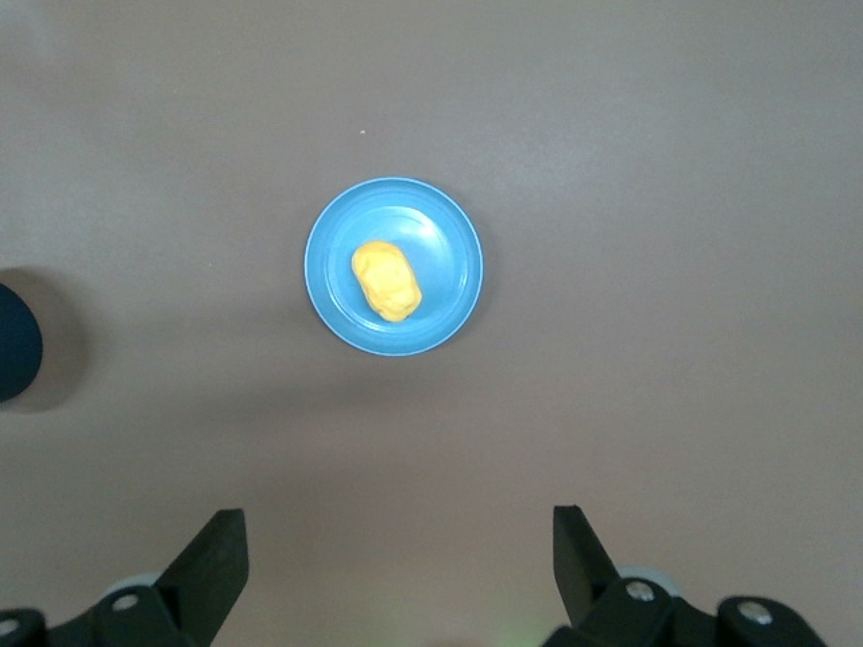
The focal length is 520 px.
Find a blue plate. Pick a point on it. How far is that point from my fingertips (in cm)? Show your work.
Where the fingertips would meet: at (400, 515), depth ≈ 16.4 cm
Blue plate: at (402, 212), depth ≈ 58.3 cm
Ahead = object depth − fingertip depth = 58.3 − 16.4 = 41.9 cm
Right of the fingertips ≈ -2.5 cm
Down from the fingertips ≈ -18.6 cm
Straight-line distance = √(ahead² + right² + down²) = √(41.9² + (-2.5)² + (-18.6)²) = 45.9 cm
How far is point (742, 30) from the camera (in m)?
0.55
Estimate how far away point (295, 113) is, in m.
0.57
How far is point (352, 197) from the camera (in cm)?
57.4
